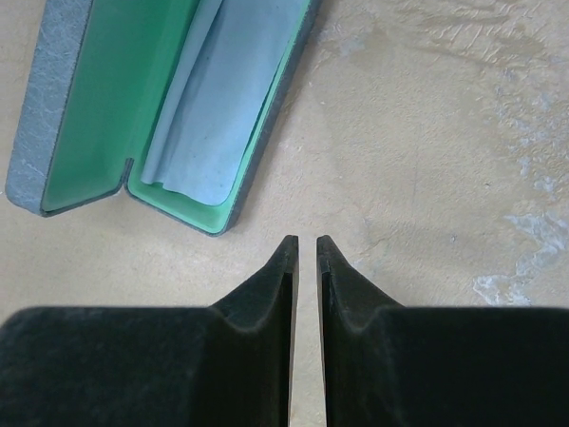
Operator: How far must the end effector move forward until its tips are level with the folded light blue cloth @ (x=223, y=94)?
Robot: 8.9 cm
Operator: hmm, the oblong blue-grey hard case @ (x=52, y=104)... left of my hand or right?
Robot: left
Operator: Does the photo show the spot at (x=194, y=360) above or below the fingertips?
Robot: below
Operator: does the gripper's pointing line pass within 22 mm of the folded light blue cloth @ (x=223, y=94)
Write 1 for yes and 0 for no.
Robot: 0
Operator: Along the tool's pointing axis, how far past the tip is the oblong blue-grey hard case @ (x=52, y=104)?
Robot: 3.4 cm
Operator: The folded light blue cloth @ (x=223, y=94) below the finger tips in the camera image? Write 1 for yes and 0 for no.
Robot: 0
